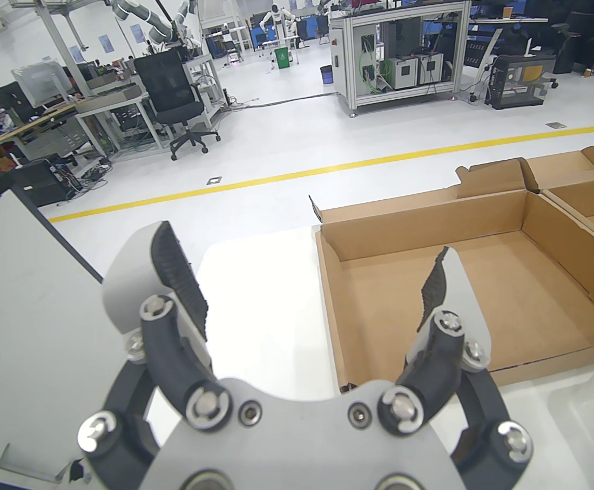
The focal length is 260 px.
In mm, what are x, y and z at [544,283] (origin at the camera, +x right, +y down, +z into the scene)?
(314, 49, 305)

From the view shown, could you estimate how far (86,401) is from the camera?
427mm

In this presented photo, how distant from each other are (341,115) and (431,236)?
2890 millimetres

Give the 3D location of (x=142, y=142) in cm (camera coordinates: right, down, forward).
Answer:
(-215.6, -142.1, 351.6)

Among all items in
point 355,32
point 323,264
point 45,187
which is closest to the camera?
point 323,264

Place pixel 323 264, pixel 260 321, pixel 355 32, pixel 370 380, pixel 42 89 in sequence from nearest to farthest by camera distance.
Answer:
pixel 370 380
pixel 323 264
pixel 260 321
pixel 355 32
pixel 42 89

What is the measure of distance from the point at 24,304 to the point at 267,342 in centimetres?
37.1

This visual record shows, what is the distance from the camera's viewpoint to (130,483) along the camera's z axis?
0.054 metres

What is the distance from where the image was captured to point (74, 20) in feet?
10.270

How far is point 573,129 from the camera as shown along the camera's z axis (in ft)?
6.053

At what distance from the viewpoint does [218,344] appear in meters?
0.346

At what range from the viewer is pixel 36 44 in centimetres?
312.4

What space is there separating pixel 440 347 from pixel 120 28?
15.616ft

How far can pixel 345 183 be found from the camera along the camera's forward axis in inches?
73.21

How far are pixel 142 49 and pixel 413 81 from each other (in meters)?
3.643

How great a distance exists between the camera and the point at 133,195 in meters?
2.415

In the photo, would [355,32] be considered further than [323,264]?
Yes

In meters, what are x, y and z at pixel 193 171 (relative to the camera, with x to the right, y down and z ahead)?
(-1.025, -0.730, 2.538)

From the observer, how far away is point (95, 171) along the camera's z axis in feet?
9.872

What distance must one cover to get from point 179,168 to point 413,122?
2402 mm

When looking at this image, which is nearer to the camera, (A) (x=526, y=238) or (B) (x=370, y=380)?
(B) (x=370, y=380)

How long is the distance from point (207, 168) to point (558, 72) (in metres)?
4.379
